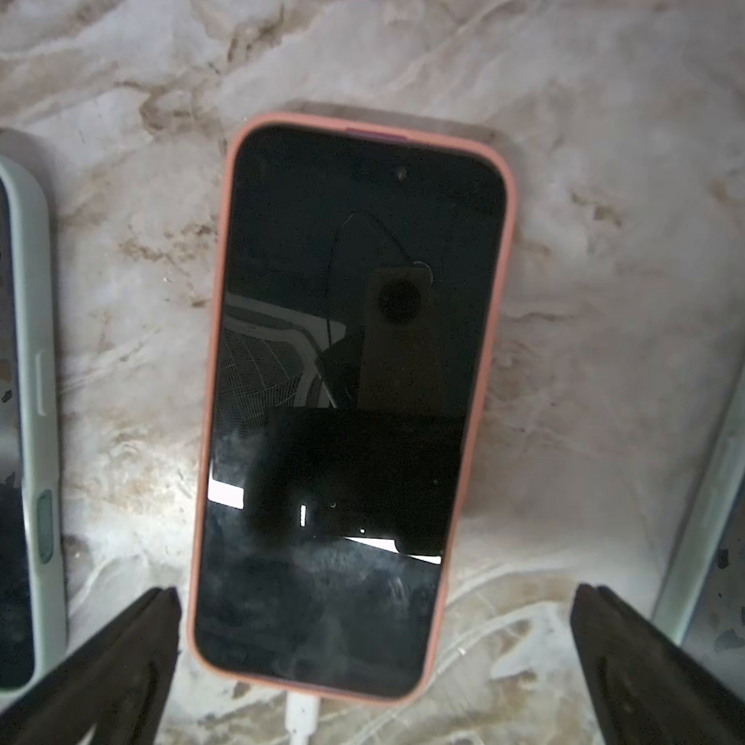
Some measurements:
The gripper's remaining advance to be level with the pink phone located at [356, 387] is 4 centimetres.
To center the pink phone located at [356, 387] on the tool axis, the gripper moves 1 centimetre to the left and 3 centimetres up.
